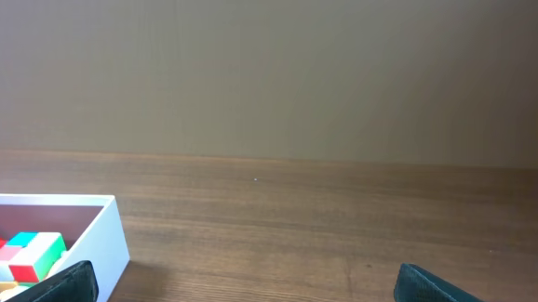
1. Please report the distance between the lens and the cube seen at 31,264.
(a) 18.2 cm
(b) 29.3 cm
(b) 29.3 cm
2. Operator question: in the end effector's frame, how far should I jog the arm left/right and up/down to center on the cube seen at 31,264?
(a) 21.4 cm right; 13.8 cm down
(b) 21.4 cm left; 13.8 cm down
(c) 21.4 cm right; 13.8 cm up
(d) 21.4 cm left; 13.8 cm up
(b) 21.4 cm left; 13.8 cm down
